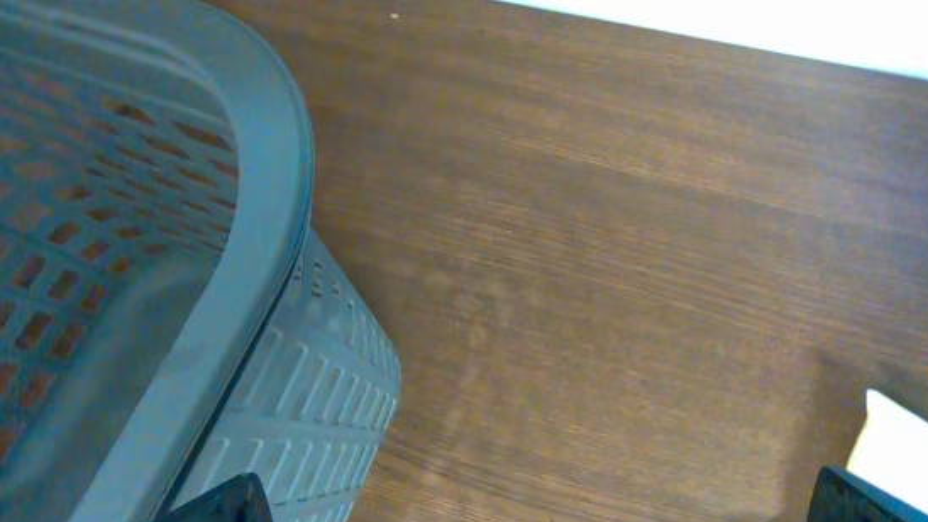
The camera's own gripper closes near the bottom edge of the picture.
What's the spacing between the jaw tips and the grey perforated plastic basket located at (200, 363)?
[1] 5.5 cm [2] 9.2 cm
[2]
